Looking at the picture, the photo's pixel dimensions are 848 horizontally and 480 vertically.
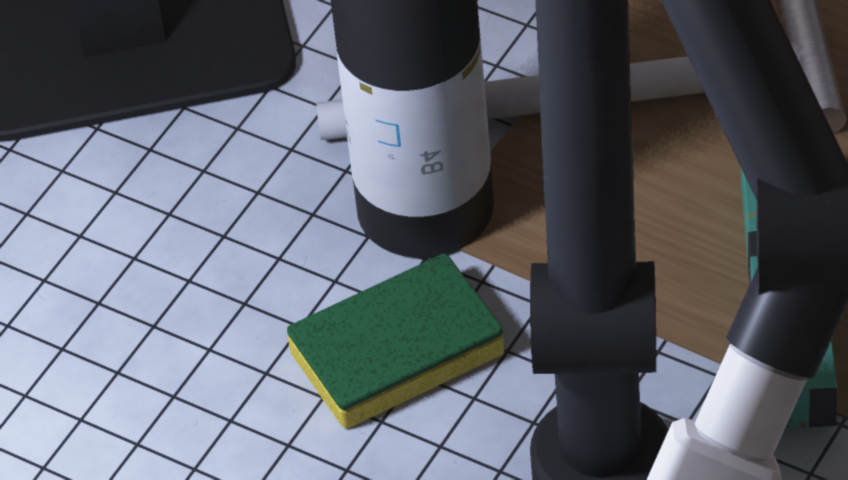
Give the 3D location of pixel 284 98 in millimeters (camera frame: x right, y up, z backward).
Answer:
(-92, 93, -2458)

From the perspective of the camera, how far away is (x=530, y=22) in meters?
2.49

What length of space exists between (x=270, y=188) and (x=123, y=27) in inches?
6.23

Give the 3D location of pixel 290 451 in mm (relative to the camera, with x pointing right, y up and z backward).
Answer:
(-81, -128, -2267)

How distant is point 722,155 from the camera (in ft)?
7.86

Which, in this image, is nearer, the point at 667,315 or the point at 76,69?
the point at 667,315

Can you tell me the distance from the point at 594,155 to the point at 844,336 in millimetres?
330

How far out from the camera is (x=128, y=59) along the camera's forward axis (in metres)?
2.48

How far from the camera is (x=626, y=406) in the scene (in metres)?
2.15

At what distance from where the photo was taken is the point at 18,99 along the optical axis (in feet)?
8.07

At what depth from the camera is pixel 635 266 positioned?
2.10 meters

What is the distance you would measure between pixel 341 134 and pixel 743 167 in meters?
0.57

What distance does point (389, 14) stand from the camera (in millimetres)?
2190

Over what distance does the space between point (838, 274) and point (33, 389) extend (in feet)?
2.08

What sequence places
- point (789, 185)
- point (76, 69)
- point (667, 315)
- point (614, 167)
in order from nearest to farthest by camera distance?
point (789, 185) < point (614, 167) < point (667, 315) < point (76, 69)

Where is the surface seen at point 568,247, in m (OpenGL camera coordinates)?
(0.080, -0.004, -2.067)

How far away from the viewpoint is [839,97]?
2.39 meters

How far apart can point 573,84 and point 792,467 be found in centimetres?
34.9

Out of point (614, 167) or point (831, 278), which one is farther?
point (614, 167)

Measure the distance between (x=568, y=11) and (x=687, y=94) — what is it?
46.1 centimetres

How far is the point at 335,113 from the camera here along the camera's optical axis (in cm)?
241.0

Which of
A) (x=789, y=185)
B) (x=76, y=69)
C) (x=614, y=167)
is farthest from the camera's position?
(x=76, y=69)
